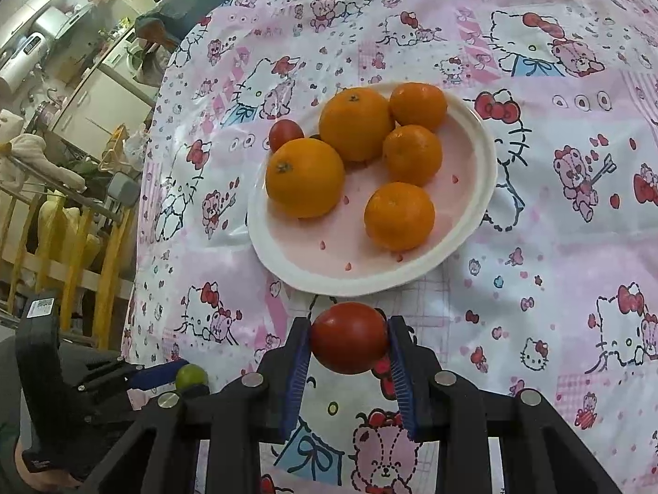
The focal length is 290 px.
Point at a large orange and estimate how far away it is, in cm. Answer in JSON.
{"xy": [304, 178], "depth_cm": 19.4}
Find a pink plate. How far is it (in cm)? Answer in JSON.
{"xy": [327, 255], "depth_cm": 21.2}
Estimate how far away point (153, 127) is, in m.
0.373
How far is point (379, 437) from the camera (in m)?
0.155
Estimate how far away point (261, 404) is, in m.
0.071
